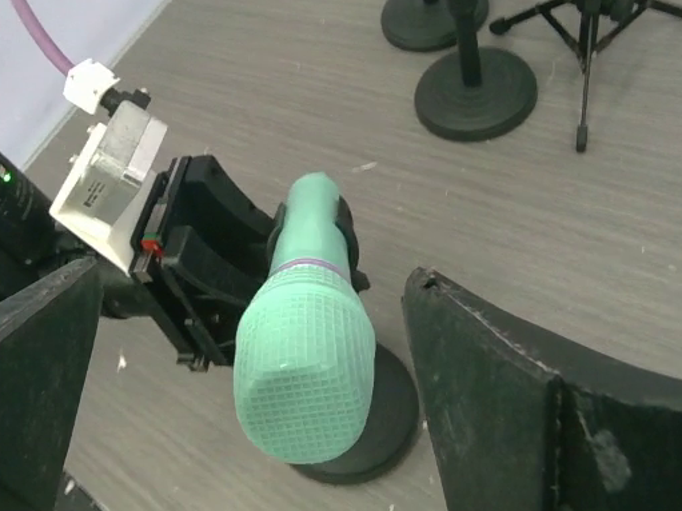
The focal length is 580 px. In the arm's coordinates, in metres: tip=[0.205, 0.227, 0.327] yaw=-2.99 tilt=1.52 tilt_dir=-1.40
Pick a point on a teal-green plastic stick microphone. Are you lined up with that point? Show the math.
Teal-green plastic stick microphone: at (304, 330)
Where the gripper would land if lowered vertically: (280, 315)
Gap right in the picture ≈ 0.007 m
Gap up in the picture ≈ -0.006 m
Picture right, in the arm's axes = (cos(yaw), sin(yaw)) = (cos(-2.99), sin(-2.99)) = (-0.989, -0.151)
Picture up, in the arm's axes = (-sin(yaw), cos(yaw)) = (0.151, -0.989)
Move = gap right * picture right + gap up * picture up = 0.007 * (-0.989, -0.151) + (-0.006) * (0.151, -0.989) = (-0.008, 0.005) m
New position = tip + move = (0.205, 0.227) + (-0.008, 0.005) = (0.197, 0.232) m
Length of the move = sqrt((-0.008)^2 + 0.005^2) = 0.009 m
Lined up (within 0.02 m)? 0.009 < 0.02, so yes
